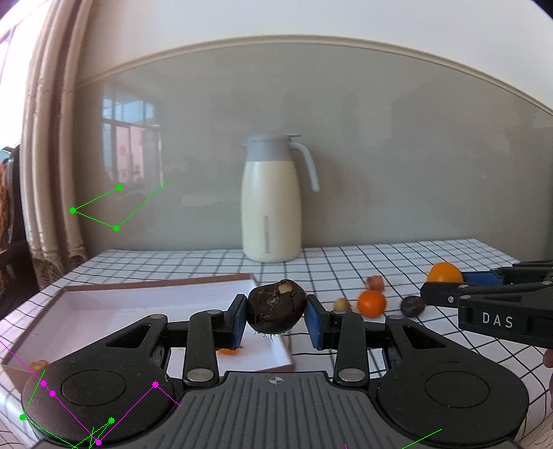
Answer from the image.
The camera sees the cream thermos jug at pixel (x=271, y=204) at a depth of 20.6 in.
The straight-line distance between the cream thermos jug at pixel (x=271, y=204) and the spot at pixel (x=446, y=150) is 21.2 in.
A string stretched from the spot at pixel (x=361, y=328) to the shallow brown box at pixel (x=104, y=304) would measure 16.1 in.
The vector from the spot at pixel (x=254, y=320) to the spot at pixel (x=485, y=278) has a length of 7.2 in.
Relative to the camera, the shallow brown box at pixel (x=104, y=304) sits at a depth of 13.5 in.
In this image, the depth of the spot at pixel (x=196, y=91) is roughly 22.4 in.
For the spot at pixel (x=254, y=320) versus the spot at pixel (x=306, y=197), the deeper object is the spot at pixel (x=306, y=197).
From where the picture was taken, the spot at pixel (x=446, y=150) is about 23.5 in away.
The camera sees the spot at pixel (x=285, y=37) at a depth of 20.8 in.
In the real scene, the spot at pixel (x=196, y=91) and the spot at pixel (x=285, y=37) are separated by 10.9 in, point to point.
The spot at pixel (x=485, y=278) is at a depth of 6.2 in.
